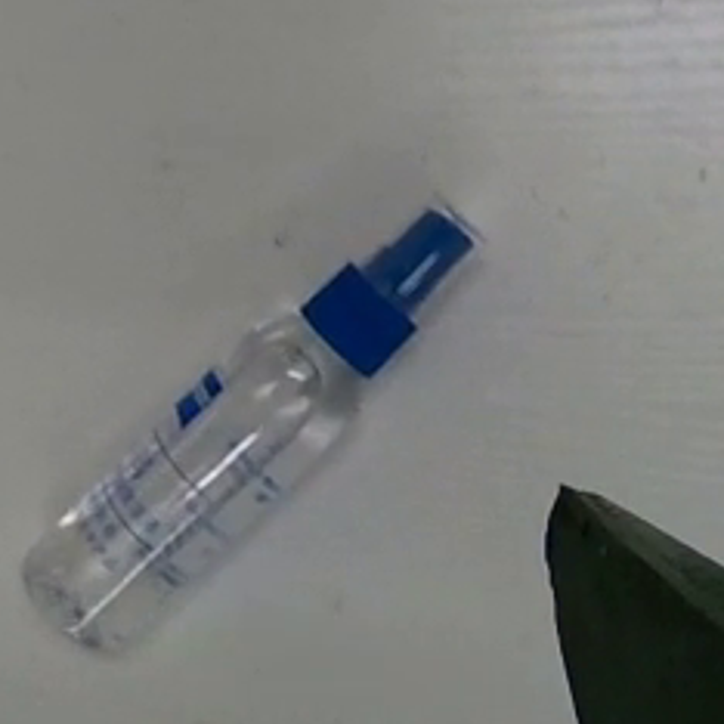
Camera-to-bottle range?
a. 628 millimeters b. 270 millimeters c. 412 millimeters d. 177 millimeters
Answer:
b
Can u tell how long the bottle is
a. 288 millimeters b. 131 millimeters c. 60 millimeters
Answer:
b
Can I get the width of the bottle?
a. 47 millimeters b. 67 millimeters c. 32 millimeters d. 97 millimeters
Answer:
c
